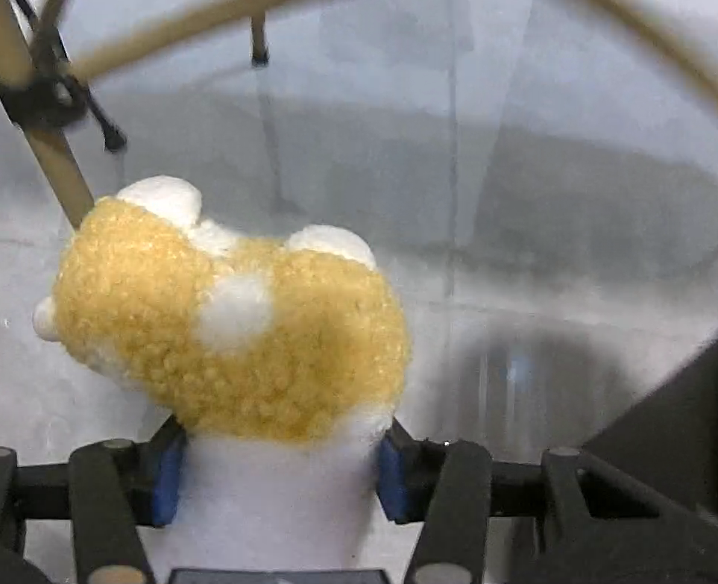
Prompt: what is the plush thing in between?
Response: the two gripper jaws

Prompt: What depth does the camera see pixel [477, 168] at in cm?
Response: Around 60 cm.

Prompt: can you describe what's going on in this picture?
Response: a black gripper with blue pads is holding a fuzzy yellow and white plush toy. behind it is a shiny grey floor with some tan poles and black fittings near the top of the view.

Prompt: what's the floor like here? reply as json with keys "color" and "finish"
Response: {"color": "light grey", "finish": "shiny"}

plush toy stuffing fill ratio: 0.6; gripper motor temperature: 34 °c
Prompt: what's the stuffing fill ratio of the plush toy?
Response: 0.6

Prompt: Which one is closer to the lens, pixel [220, 331] or the floor located at [546, 172], in this image?
Response: Pixel [220, 331] is in front.

Prompt: Can you tell me whether pixel [630, 8] or pixel [44, 141] is closer to the camera?
Response: Closer: pixel [630, 8]

Prompt: Give me the depth of pixel [453, 31]. Report lengths in cm.
Response: Roughly 73 cm.

